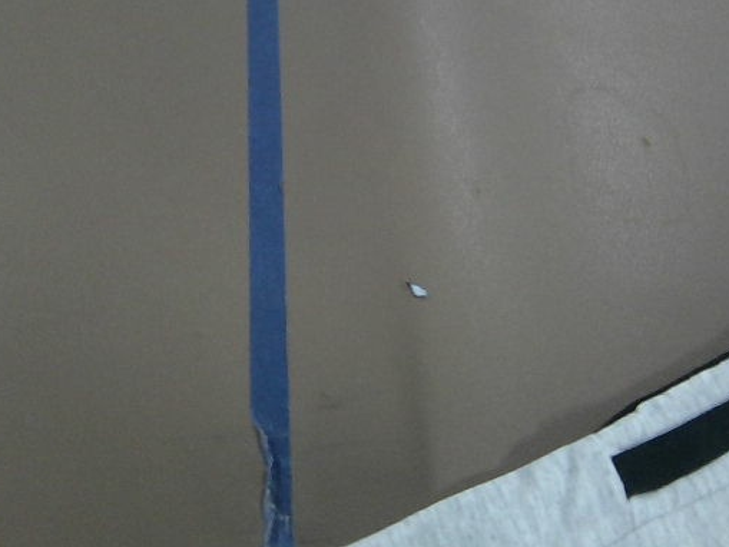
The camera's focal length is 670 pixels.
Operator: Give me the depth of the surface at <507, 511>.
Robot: Roughly 171mm
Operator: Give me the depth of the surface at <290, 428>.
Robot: Roughly 175mm
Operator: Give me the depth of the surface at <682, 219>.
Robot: Roughly 209mm
